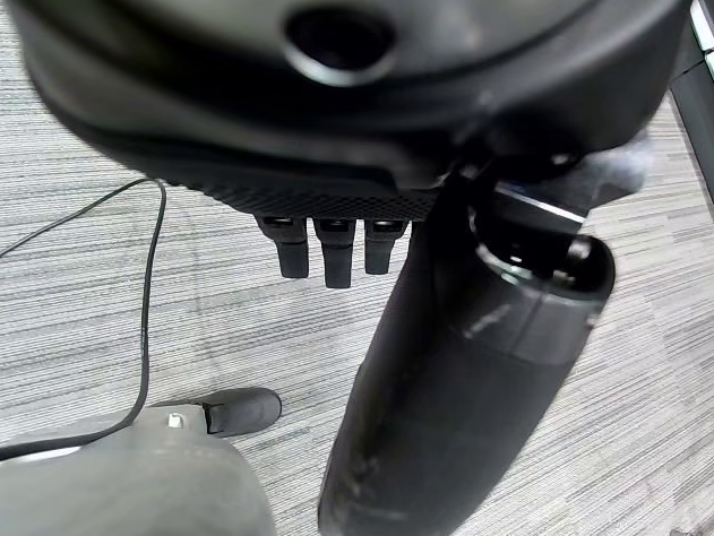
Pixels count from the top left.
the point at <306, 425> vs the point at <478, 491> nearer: point at <478, 491>
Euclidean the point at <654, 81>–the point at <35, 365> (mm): 679
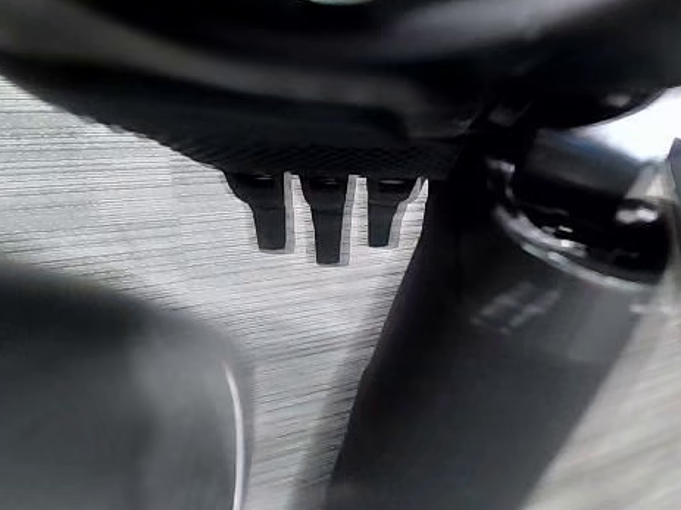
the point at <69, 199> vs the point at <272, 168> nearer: point at <272, 168>
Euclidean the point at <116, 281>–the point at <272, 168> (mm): 519
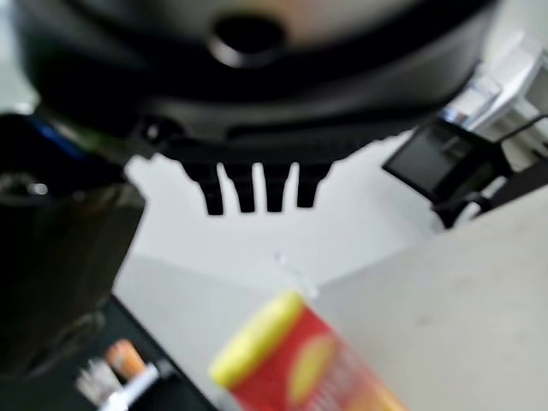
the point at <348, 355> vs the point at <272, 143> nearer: point at <272, 143>
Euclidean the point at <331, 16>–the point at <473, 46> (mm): 28
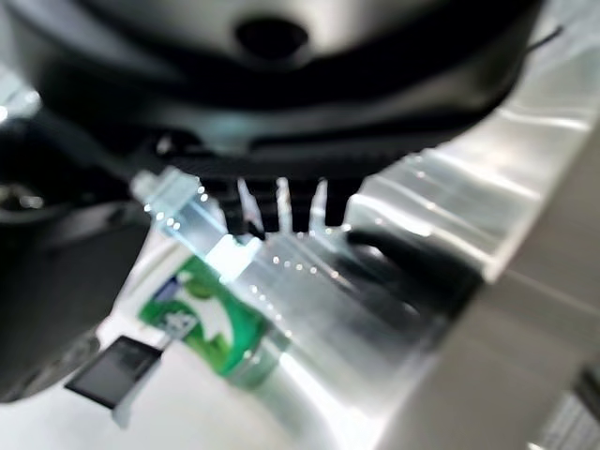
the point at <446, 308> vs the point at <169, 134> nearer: point at <169, 134>
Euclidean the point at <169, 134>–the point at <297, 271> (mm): 109
